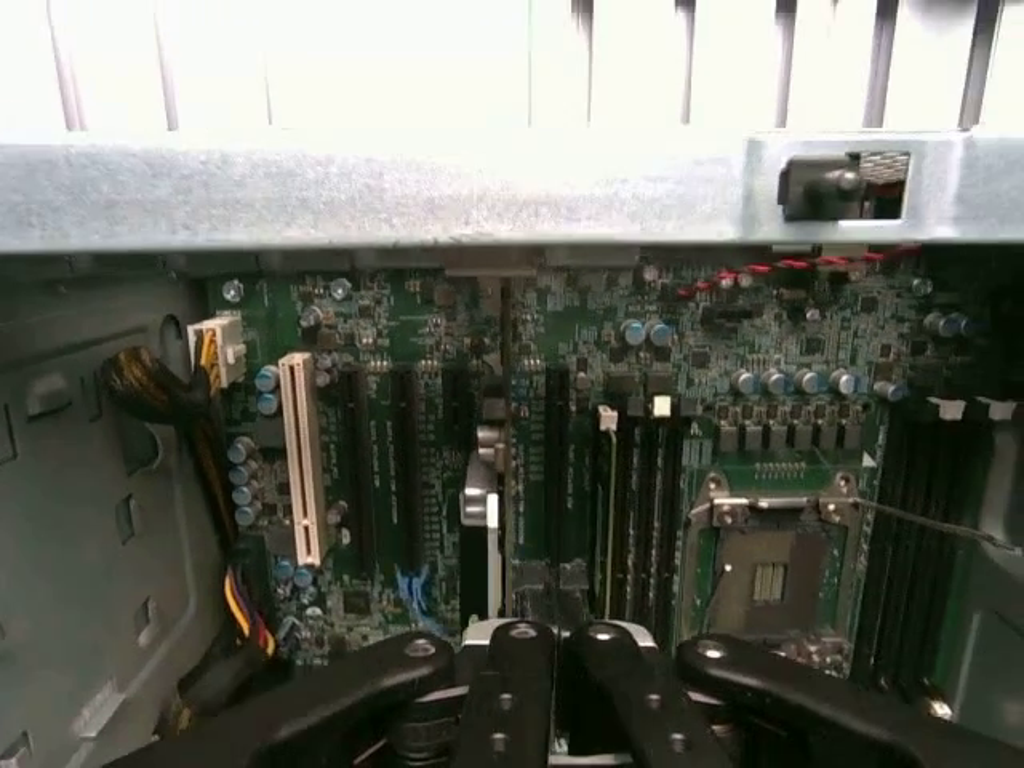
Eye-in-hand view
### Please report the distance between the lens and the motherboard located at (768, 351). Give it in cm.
Approximately 25.4 centimeters

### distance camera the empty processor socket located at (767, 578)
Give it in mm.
Approximately 278 millimeters

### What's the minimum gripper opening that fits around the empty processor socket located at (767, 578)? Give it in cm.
Approximately 4.7 centimeters

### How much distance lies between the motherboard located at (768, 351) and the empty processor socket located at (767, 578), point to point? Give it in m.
Approximately 0.103 meters

